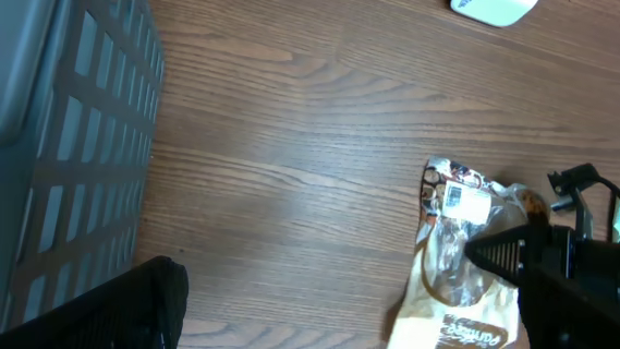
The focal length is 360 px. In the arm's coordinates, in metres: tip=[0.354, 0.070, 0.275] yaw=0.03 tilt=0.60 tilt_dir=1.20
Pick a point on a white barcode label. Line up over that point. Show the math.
White barcode label: at (469, 201)
Going straight down, the gripper lands at: (278, 210)
Error right in the picture ≈ 0.218 m
Error up in the picture ≈ 0.010 m
Picture right, in the arm's axes = (cos(yaw), sin(yaw)) = (cos(0.03), sin(0.03)) = (1.000, 0.030)
Picture up, in the arm's axes = (-sin(yaw), cos(yaw)) = (-0.030, 1.000)
Move = error right × picture right + error up × picture up = 0.218 × (1.000, 0.030) + 0.010 × (-0.030, 1.000) = (0.218, 0.017) m
Target = tip + move = (0.354, 0.070) + (0.218, 0.017) = (0.572, 0.087) m
Length of the move = √(0.218² + 0.017²) = 0.219 m
Lined up before moving (within 0.02 m)? 0.219 ≥ 0.02, so no
